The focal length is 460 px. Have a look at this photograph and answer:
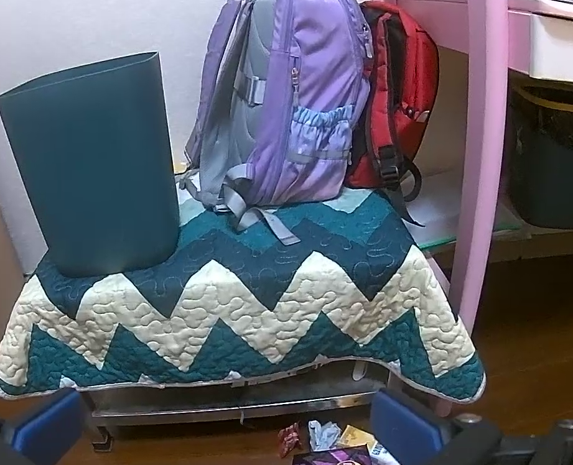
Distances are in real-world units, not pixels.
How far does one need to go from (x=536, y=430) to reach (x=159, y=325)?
2.437 feet

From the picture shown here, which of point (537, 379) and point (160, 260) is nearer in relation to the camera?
point (160, 260)

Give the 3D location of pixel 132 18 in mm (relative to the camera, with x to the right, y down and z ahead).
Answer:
(-317, -473, 886)

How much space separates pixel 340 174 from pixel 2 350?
621 millimetres

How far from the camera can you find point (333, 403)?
2.518 feet

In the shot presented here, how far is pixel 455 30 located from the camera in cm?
61.9

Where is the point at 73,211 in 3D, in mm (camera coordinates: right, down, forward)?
(-287, -33, 580)

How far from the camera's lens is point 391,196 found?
78.0cm

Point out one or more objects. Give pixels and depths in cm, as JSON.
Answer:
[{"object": "red backpack", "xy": [394, 96], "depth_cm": 75.8}, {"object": "small red candy wrapper", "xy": [290, 435], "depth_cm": 77.7}, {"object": "pink desk", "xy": [483, 108], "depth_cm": 54.3}, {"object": "lined bin", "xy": [558, 153], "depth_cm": 83.3}, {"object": "zigzag quilt", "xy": [234, 319], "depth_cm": 63.4}, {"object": "purple backpack", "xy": [284, 91], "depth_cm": 68.8}]

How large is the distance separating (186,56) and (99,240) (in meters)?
0.525

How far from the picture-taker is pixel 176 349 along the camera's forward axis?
2.118 feet

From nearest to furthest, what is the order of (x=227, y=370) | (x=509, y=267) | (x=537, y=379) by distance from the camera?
1. (x=227, y=370)
2. (x=537, y=379)
3. (x=509, y=267)

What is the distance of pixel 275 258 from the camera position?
2.137ft

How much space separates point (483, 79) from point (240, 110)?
0.394 metres

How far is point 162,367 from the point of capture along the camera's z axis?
65.8 cm

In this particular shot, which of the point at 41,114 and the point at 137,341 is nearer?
the point at 41,114

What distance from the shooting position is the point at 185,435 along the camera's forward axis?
0.818 meters

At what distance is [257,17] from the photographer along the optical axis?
2.227 feet
